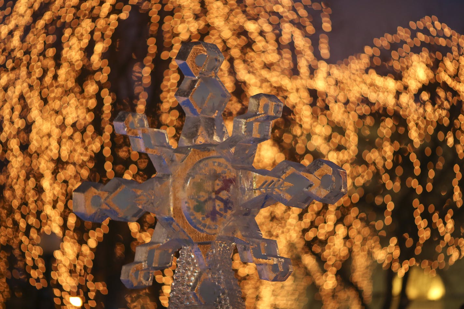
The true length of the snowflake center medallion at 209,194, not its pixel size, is 0.25 m.
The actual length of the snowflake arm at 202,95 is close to 0.35 m.
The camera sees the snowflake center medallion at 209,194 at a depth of 3.07 m.
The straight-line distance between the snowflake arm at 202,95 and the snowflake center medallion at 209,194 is 0.33 m.
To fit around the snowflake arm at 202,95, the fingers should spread 0.18 m.
